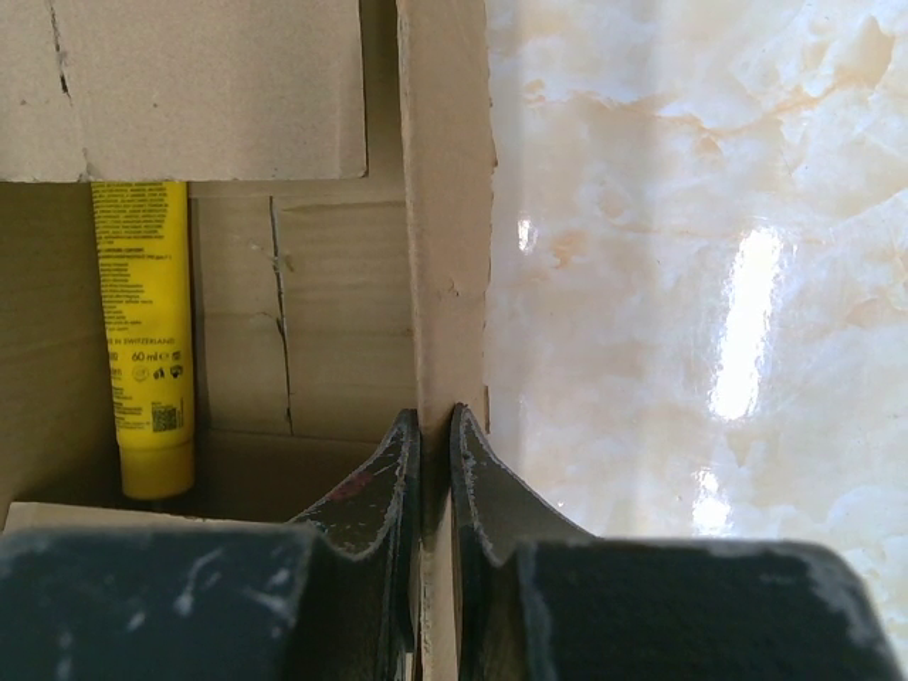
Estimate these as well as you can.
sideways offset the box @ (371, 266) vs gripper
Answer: Left: 2.9 cm
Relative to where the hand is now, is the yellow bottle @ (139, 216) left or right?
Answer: Left
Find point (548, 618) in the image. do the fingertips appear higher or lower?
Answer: Higher
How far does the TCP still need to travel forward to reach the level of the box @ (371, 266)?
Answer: Approx. 8.7 cm
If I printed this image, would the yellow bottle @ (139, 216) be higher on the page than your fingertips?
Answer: Yes
